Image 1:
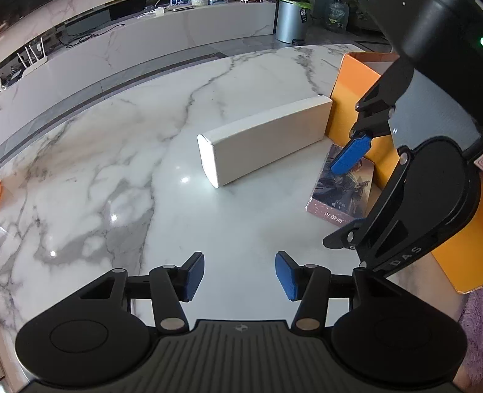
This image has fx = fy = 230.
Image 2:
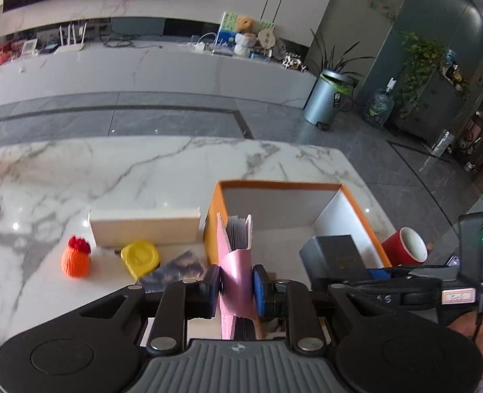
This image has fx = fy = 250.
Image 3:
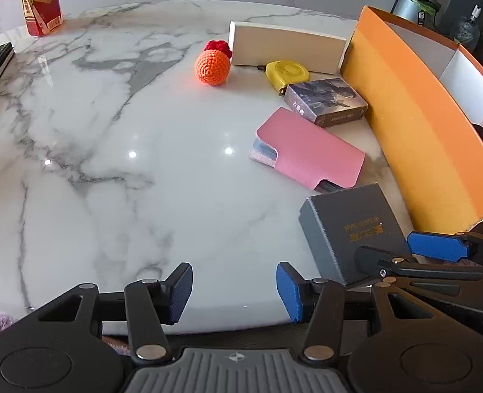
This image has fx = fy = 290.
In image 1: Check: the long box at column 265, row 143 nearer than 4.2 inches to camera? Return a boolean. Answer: false
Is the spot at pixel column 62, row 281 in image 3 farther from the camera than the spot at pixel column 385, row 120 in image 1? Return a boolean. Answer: true
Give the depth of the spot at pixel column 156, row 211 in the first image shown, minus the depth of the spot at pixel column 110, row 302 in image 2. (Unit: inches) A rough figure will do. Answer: 5 inches
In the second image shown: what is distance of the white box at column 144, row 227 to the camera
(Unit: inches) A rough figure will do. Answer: 12 inches
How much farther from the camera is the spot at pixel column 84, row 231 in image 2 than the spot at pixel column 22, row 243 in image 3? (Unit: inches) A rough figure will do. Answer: 5 inches
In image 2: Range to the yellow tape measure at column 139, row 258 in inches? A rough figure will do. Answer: 12 inches
